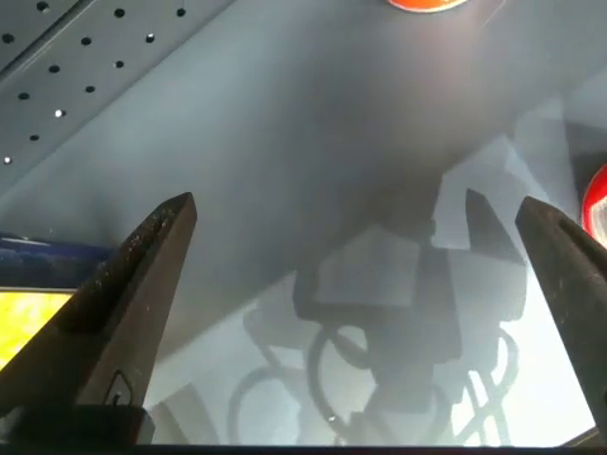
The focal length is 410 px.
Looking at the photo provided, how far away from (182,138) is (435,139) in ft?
0.463

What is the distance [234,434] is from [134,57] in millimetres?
219

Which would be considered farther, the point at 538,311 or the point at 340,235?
the point at 340,235

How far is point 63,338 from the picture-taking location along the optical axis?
0.259 feet

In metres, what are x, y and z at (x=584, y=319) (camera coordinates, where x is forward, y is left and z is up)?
(0.091, -0.065, -0.021)

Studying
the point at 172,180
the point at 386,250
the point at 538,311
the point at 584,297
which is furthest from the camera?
the point at 172,180

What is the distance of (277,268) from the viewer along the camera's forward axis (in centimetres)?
21.0

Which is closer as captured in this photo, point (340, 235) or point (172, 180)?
point (340, 235)

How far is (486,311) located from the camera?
173mm

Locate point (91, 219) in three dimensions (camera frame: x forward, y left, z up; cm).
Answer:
(25.5, 12.7, 0.5)

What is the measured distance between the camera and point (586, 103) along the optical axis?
17.6 centimetres

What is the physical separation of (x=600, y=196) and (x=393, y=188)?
3.29 inches

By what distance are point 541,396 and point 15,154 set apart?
31.8 cm

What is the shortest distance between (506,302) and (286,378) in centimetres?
10.6

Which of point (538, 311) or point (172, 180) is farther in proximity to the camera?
point (172, 180)

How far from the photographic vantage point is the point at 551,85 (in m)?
0.182

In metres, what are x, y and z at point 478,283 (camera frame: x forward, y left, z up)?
(0.176, -0.077, -0.025)

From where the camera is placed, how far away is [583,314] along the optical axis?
0.301ft

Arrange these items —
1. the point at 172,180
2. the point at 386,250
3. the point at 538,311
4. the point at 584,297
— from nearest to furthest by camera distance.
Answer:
1. the point at 584,297
2. the point at 538,311
3. the point at 386,250
4. the point at 172,180

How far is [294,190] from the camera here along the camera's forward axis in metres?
0.215

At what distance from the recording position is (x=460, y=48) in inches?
7.85

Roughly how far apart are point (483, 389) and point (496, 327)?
0.086 feet

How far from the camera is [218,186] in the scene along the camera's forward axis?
0.230 m
